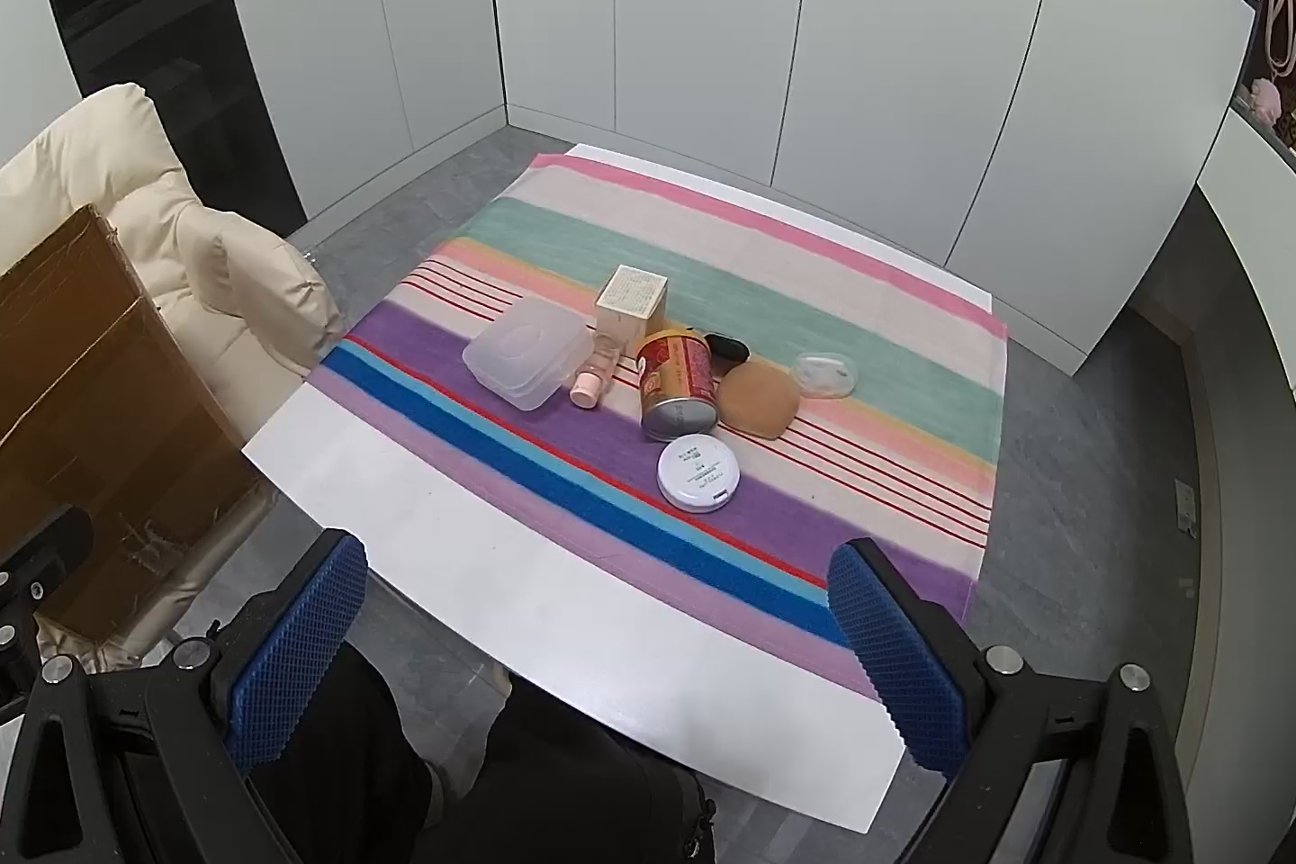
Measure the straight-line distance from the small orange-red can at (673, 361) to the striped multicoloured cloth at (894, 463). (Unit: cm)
19.4 cm

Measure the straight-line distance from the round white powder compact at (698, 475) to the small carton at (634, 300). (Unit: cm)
14.3 cm

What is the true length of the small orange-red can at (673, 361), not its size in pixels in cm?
7.5 cm

